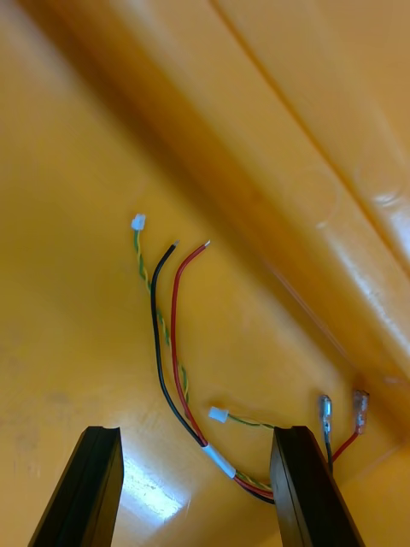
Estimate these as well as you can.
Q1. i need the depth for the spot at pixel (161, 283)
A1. Close to 14 cm.

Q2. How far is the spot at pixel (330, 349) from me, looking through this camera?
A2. 16 cm or so.

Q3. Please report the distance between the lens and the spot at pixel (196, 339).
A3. Estimated at 15 cm.

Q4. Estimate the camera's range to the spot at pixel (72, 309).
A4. Around 14 cm.

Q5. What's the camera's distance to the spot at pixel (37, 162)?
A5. Looks like 13 cm.

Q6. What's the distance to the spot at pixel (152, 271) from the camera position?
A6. That's 14 cm.

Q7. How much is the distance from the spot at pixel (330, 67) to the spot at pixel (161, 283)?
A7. Roughly 11 cm in a straight line.

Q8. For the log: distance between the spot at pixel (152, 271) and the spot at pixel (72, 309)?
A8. The distance is about 4 cm.

